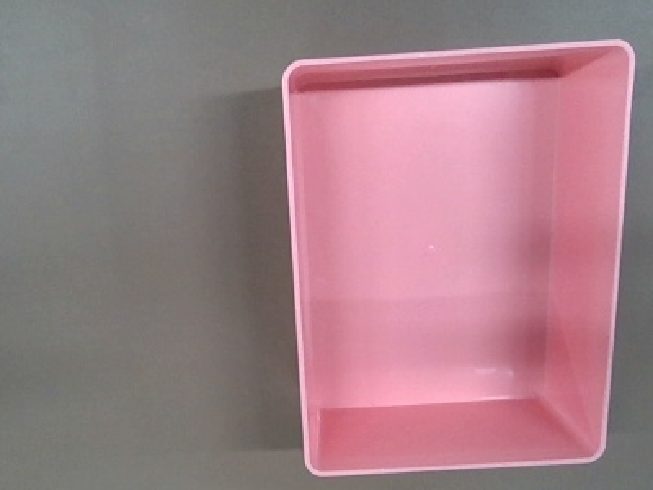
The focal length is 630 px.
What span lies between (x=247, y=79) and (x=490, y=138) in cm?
21.2

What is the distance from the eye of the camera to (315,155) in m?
0.551

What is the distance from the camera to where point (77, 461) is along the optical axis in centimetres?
59.7

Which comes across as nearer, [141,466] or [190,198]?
[190,198]

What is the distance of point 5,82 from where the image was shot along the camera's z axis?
52.5cm

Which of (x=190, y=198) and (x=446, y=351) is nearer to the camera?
(x=190, y=198)

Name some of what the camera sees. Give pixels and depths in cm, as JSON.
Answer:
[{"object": "bin", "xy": [454, 257], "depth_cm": 57.5}]

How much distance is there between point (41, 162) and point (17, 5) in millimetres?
128

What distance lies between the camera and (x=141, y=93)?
0.533 m

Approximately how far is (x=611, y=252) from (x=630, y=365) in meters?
0.176

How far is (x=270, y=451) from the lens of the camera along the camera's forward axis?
23.83 inches

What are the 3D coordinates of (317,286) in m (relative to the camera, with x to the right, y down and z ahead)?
(-0.009, 0.038, 0.574)

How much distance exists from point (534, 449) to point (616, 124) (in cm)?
26.0

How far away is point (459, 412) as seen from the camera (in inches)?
22.97

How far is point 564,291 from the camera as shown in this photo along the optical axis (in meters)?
0.561

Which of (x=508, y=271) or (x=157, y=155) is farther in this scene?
(x=508, y=271)

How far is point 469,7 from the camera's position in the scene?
0.535 metres

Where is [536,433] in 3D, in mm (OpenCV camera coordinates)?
(179, 162, 544)
